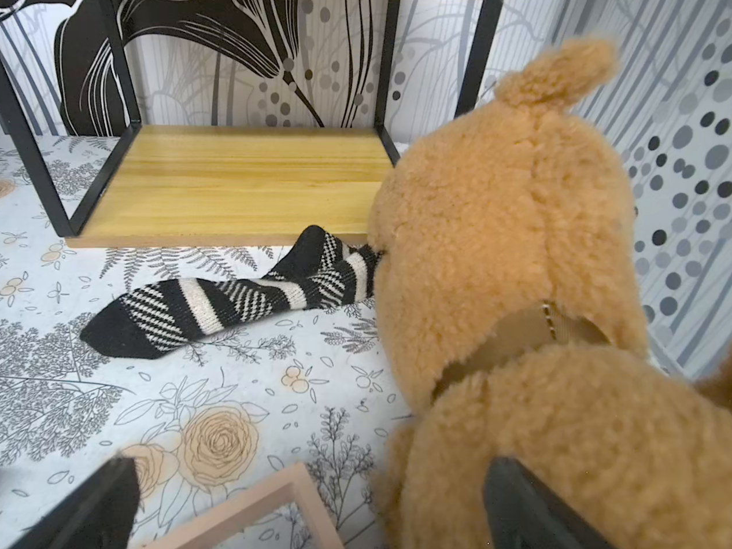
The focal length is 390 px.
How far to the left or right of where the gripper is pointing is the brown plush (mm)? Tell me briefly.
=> Estimate: 90 mm right.
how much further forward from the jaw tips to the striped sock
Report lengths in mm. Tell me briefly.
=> Looks like 123 mm.
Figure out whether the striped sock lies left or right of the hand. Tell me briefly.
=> I'd say left.
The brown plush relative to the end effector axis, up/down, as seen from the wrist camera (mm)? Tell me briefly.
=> Go 9 mm up.
